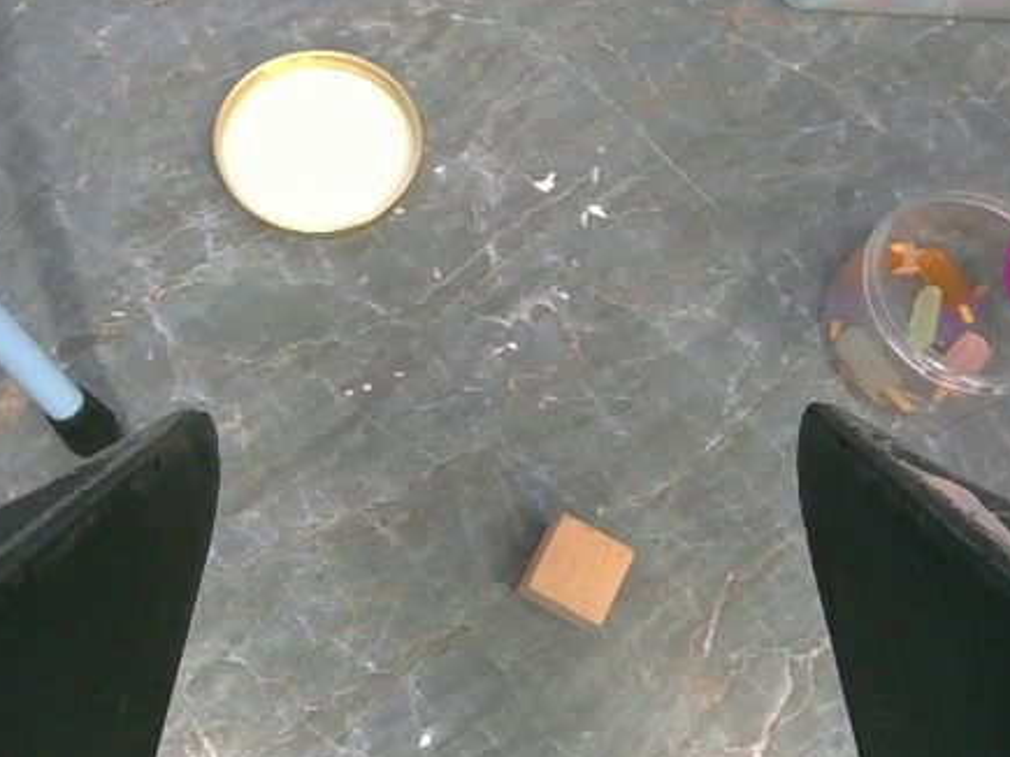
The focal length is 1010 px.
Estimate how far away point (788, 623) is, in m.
0.39
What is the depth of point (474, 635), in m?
0.37
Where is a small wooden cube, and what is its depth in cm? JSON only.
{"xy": [579, 565], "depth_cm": 35.7}
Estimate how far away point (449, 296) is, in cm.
41.6
